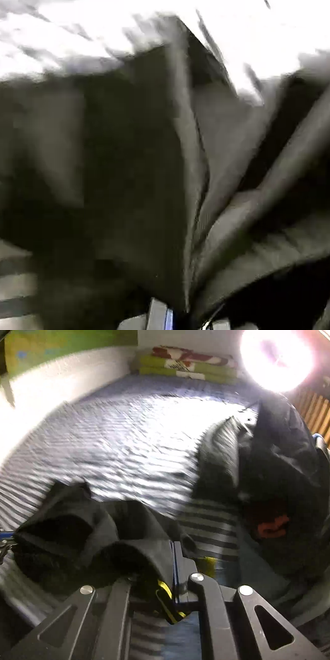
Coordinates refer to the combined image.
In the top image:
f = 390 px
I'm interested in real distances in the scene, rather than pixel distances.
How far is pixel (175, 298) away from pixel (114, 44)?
20.6 centimetres
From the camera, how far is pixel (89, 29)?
27.7 centimetres
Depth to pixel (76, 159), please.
19.8 centimetres
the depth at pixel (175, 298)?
11.4 centimetres
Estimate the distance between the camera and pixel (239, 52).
27.5 centimetres
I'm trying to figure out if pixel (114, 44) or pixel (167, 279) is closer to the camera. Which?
Pixel (167, 279)
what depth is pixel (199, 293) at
11.5 centimetres
